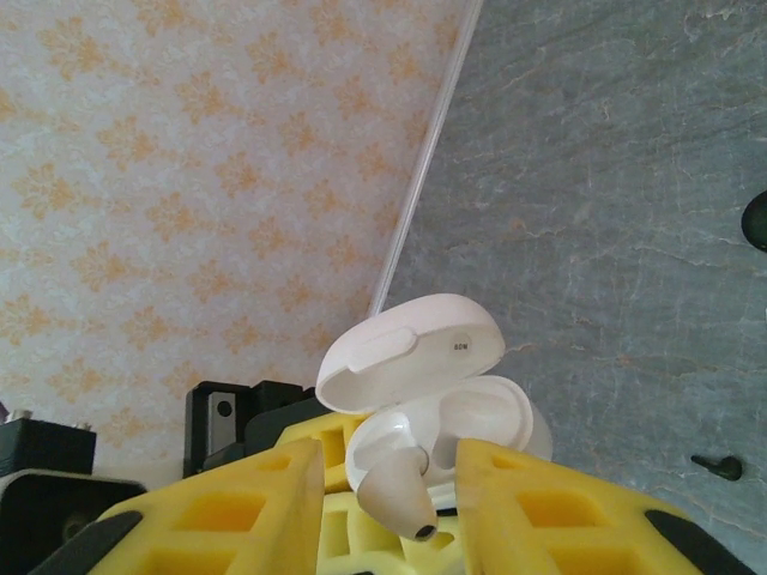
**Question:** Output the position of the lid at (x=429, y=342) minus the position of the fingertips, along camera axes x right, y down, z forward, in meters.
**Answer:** (0.008, -0.023, 0.006)

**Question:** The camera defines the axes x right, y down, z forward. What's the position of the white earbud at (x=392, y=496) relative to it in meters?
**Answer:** (0.001, 0.041, 0.090)

